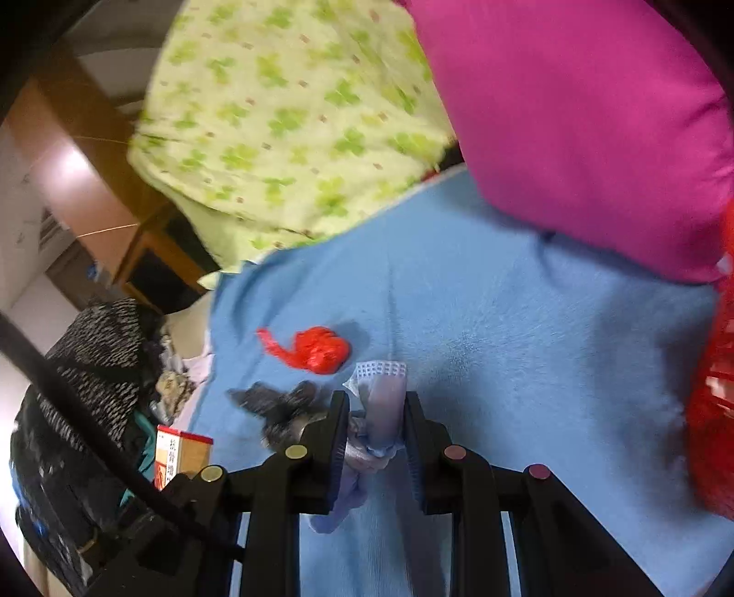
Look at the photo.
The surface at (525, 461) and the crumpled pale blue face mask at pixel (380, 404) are 0.150 m apart.
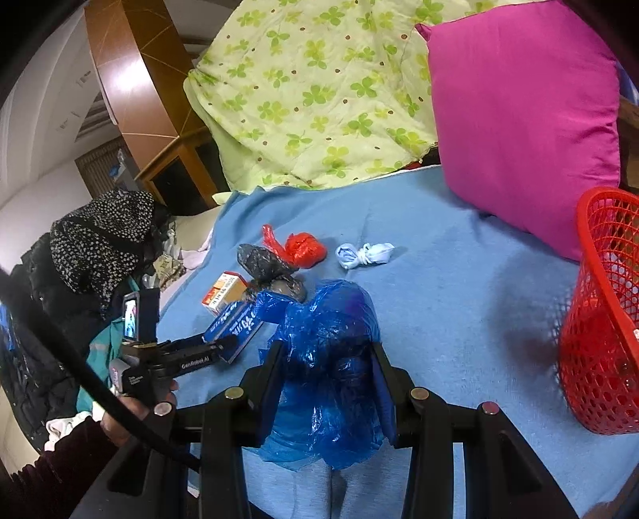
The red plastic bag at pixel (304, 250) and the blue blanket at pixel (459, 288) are 0.252 m apart.
